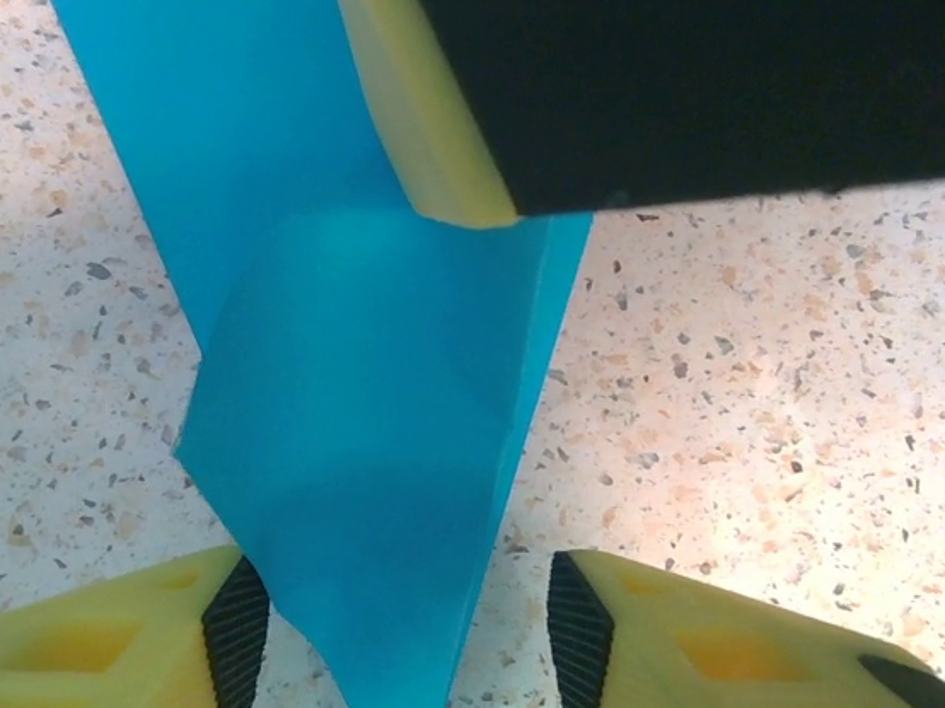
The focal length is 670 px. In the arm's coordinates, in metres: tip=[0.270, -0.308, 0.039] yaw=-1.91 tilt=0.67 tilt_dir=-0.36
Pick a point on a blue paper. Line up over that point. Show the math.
Blue paper: pixel (377, 338)
Spot straight below the gripper: (407, 566)
Error right in the image: about -0.005 m
Error up in the image: about 0.036 m
Image right, in the arm's axes = (cos(yaw), sin(yaw)) = (cos(-1.91), sin(-1.91)) = (-0.333, -0.943)
Image up, in the arm's axes = (-sin(yaw), cos(yaw)) = (0.943, -0.333)
Move = error right * image right + error up * image up = -0.005 * (-0.333, -0.943) + 0.036 * (0.943, -0.333) = (0.036, -0.007) m
New position = tip + move = (0.270, -0.308) + (0.036, -0.007) = (0.306, -0.315) m
Length of the move = sqrt(0.036^2 + (-0.007)^2) = 0.037 m
Lined up to begin with (within 0.02 m)? 0.037 >= 0.02, so no
